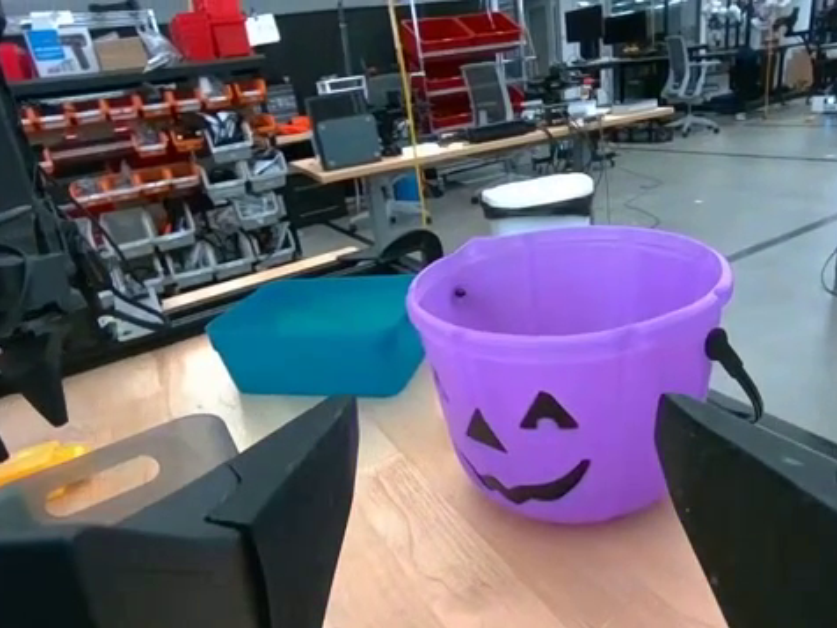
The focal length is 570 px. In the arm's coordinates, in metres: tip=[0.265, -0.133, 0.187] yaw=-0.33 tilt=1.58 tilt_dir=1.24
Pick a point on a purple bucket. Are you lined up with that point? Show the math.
Purple bucket: at (565, 315)
Going straight down, the gripper lands: below the image
Gap right in the image: about 0.054 m
Gap up in the image: about 0.285 m
Image right, in the arm's axes = (cos(yaw), sin(yaw)) = (cos(-0.33), sin(-0.33)) = (0.946, -0.324)
Image up, in the arm's axes = (-sin(yaw), cos(yaw)) = (0.324, 0.946)
Move = gap right * image right + gap up * image up = 0.054 * (0.946, -0.324) + 0.285 * (0.324, 0.946) = (0.143, 0.252) m
New position = tip + move = (0.265, -0.133) + (0.143, 0.252) = (0.408, 0.119) m
Length of the move = sqrt(0.143^2 + 0.252^2) = 0.290 m
Lined up (within 0.02 m)? 0.290 >= 0.02, so no
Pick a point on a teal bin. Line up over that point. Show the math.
Teal bin: at (319, 336)
Going straight down, the gripper lands: below the image
Gap right in the image: about -0.141 m
Gap up in the image: about 0.341 m
Image right, in the arm's axes = (cos(yaw), sin(yaw)) = (cos(-0.33), sin(-0.33)) = (0.946, -0.324)
Image up, in the arm's axes = (-sin(yaw), cos(yaw)) = (0.324, 0.946)
Move = gap right * image right + gap up * image up = -0.141 * (0.946, -0.324) + 0.341 * (0.324, 0.946) = (-0.023, 0.368) m
New position = tip + move = (0.265, -0.133) + (-0.023, 0.368) = (0.242, 0.235) m
Length of the move = sqrt((-0.023)^2 + 0.368^2) = 0.369 m
Lined up already (within 0.02 m)? 0.369 >= 0.02, so no
